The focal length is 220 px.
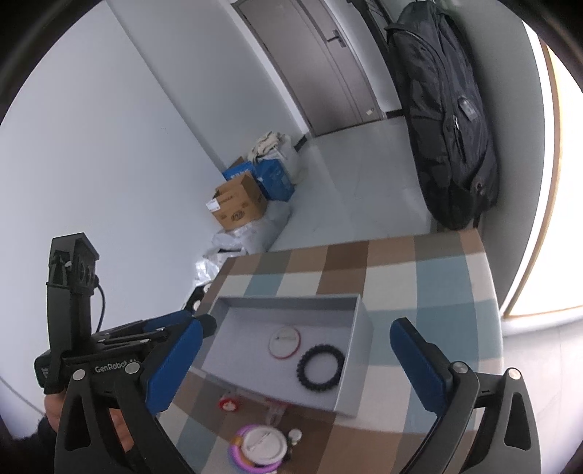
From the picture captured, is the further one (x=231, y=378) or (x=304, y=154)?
(x=304, y=154)

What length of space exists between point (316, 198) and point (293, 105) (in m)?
1.50

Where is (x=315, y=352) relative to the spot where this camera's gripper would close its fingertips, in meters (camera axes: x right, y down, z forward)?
(0.018, 0.067, 0.090)

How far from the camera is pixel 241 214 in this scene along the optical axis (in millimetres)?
1173

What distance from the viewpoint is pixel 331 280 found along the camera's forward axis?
28.9 cm

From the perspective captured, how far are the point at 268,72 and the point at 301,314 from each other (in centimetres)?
254.3

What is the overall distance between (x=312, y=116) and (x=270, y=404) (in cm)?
259.3

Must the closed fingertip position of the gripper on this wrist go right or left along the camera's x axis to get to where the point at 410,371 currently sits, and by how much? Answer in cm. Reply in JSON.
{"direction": "right", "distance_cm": 4.8}

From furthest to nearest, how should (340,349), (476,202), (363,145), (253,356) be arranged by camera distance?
(363,145) → (476,202) → (253,356) → (340,349)

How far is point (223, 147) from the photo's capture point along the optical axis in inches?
53.80

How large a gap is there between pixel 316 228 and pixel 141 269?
2.912ft

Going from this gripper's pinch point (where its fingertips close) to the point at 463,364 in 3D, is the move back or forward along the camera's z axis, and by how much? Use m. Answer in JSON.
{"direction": "back", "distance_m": 0.068}

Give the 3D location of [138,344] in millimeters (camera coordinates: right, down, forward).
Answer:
(-102, 58, 108)

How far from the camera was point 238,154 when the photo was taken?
1478 mm

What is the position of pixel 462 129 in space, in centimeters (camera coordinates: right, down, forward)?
(25.2, -18.8, 23.4)

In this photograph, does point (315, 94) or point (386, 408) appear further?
point (315, 94)

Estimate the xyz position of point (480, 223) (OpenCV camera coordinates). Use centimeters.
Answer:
(47.7, -7.8, 43.8)

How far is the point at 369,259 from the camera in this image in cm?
28.1

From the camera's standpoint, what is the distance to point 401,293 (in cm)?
22.4

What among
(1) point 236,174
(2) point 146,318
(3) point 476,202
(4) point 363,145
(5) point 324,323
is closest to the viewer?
(5) point 324,323

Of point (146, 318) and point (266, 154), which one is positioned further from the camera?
point (266, 154)

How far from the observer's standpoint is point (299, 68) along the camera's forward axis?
5.719 feet

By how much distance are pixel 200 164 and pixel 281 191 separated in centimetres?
53.9

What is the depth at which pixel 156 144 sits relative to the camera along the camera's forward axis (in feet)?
3.02

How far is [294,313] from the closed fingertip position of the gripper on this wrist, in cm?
11.3

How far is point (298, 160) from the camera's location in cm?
157.8

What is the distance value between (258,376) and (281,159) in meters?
1.41
